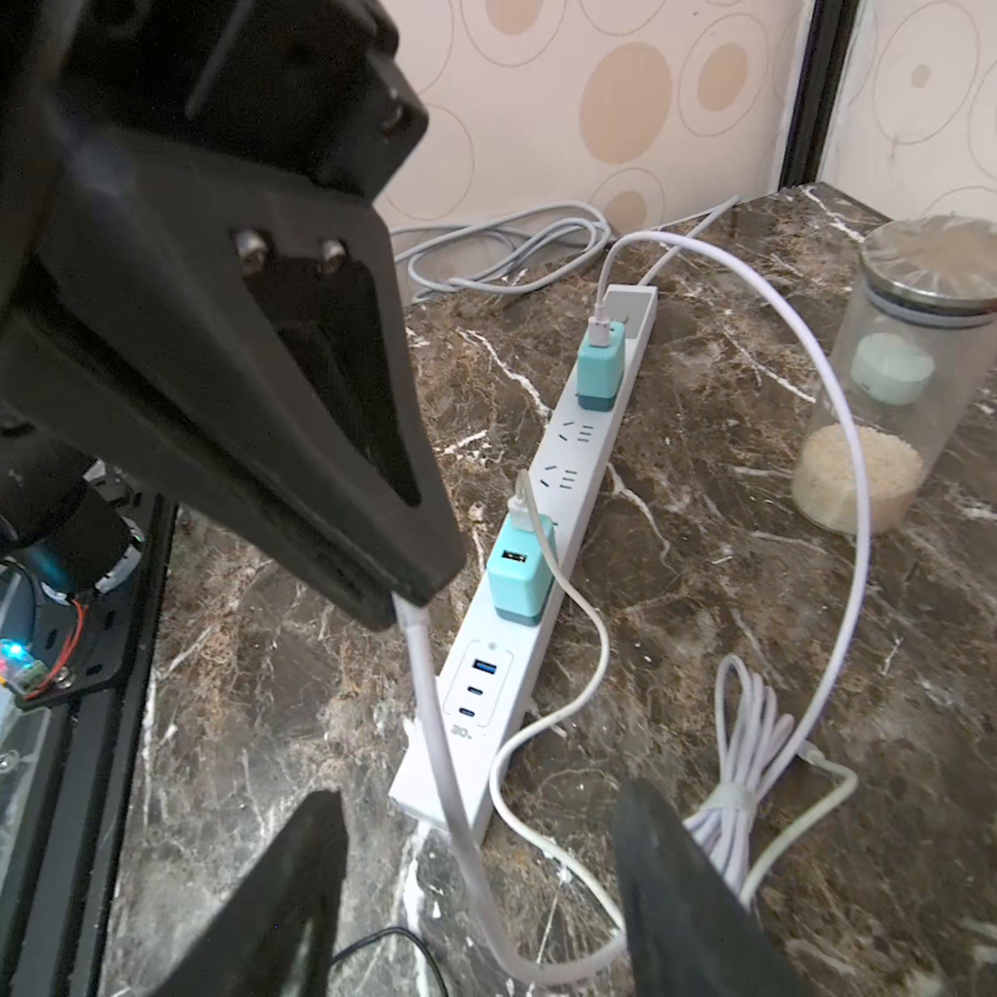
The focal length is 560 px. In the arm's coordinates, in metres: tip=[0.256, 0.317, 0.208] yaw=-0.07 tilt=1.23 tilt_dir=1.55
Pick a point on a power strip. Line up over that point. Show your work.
Power strip: at (493, 659)
Going straight down, the gripper lands at: (540, 963)
Gap right in the picture ≈ -0.014 m
Gap up in the picture ≈ 0.116 m
Picture right, in the arm's axes = (cos(yaw), sin(yaw)) = (cos(-0.07), sin(-0.07)) = (0.998, -0.070)
Picture up, in the arm's axes = (-sin(yaw), cos(yaw)) = (0.070, 0.998)
Move = gap right × picture right + gap up × picture up = -0.014 × (0.998, -0.070) + 0.116 × (0.070, 0.998) = (-0.006, 0.117) m
Target = tip + move = (0.256, 0.317) + (-0.006, 0.117) = (0.250, 0.434) m
Distance to move = √((-0.006)² + 0.117²) = 0.117 m
Lined up before moving (within 0.02 m)? 0.117 ≥ 0.02, so no
